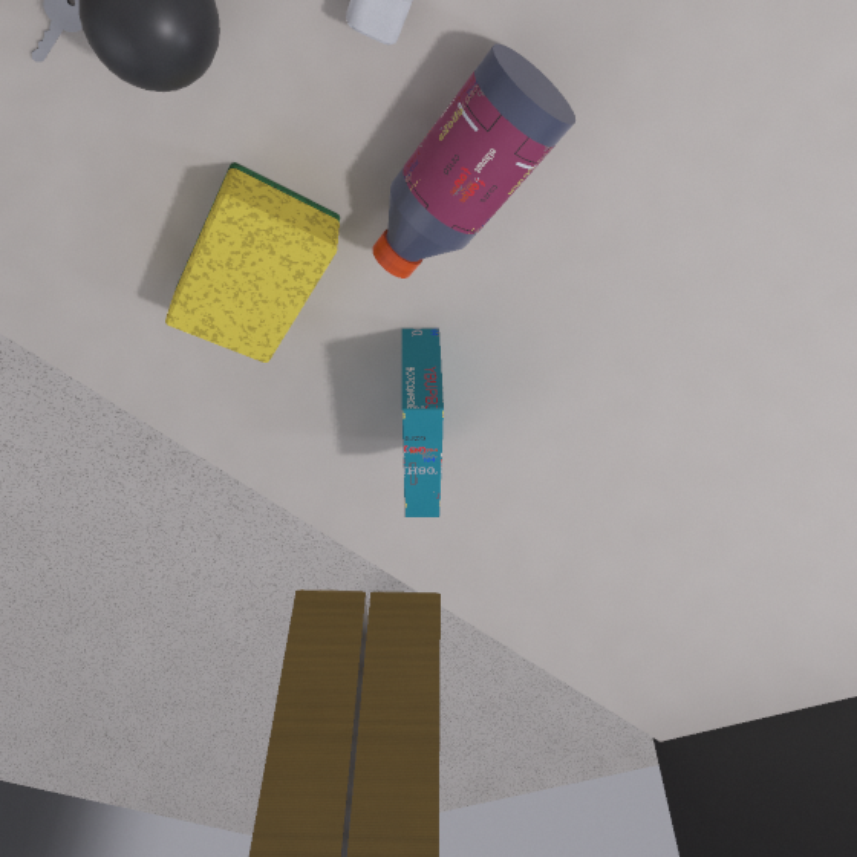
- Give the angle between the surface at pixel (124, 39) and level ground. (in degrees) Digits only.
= 9
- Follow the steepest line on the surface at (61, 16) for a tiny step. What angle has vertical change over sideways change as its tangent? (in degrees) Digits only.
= 1
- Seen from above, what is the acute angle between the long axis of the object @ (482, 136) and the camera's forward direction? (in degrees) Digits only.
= 37
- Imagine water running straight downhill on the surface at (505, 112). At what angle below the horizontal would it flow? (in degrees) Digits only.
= 27
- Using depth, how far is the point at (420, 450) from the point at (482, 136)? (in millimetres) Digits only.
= 224
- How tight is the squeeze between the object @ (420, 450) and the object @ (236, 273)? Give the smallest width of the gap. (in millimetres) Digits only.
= 81
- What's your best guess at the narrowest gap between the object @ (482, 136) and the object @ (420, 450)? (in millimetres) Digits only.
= 73
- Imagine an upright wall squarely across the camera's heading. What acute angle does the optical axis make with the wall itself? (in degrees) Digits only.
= 49
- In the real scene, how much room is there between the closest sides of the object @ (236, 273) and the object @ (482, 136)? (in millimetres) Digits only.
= 22
